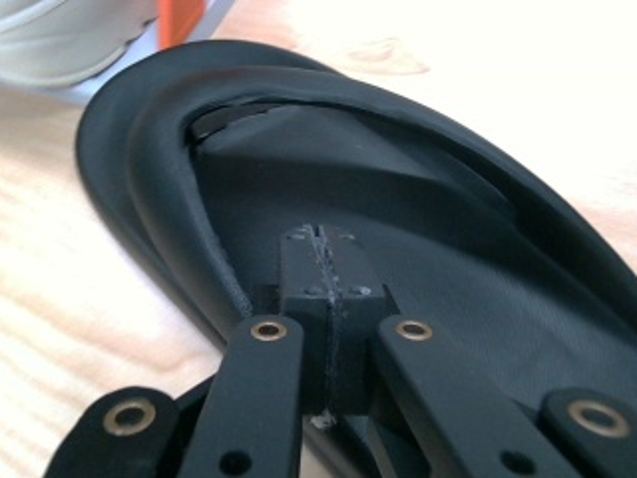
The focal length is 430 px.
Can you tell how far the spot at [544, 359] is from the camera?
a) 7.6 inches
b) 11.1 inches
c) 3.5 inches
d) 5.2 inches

d

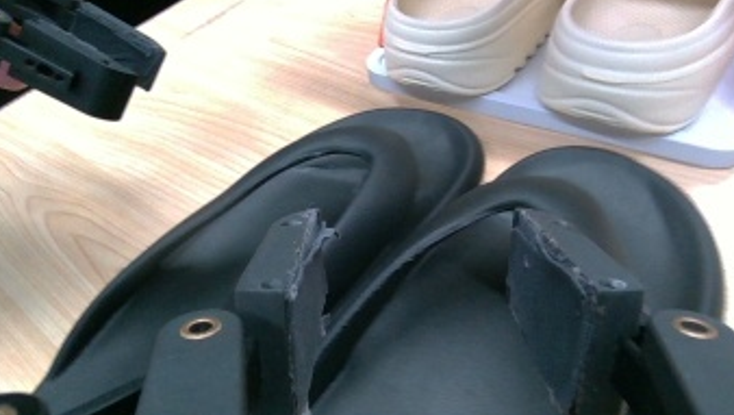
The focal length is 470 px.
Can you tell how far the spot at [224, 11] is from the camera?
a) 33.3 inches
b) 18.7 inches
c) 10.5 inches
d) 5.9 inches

b

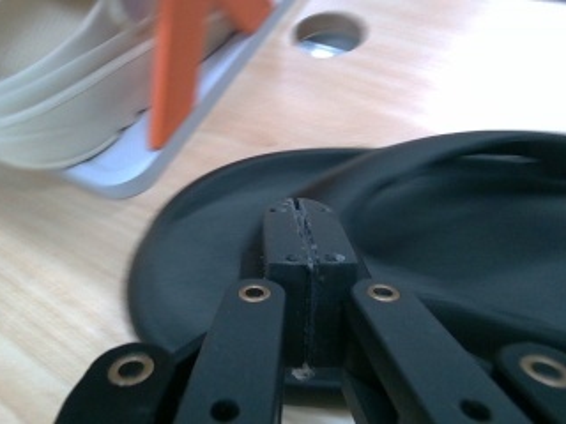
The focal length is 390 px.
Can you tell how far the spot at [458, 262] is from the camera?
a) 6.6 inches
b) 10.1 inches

a

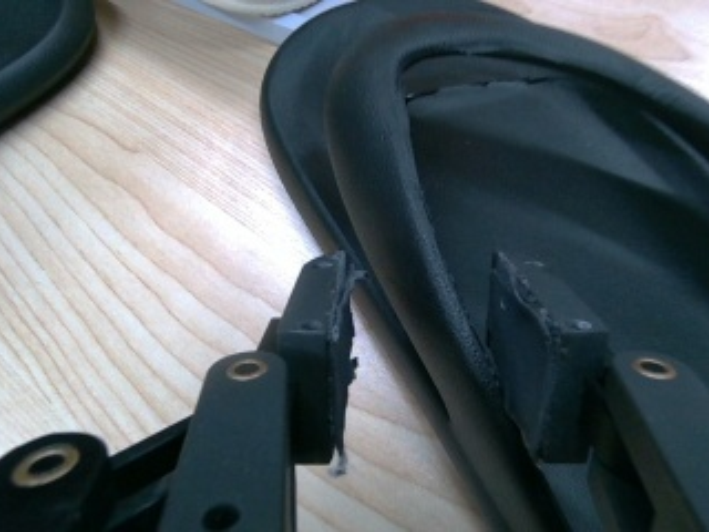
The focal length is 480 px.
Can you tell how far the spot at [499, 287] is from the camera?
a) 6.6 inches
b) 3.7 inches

b

